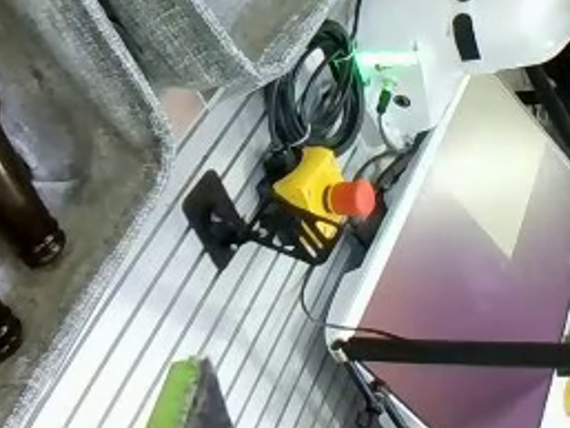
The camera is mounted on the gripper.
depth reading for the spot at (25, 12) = 14.3 inches
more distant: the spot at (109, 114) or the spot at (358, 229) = the spot at (358, 229)
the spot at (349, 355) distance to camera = 31.6 inches
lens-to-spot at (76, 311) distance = 13.9 inches
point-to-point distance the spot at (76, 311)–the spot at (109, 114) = 4.1 inches
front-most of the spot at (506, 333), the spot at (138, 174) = the spot at (138, 174)
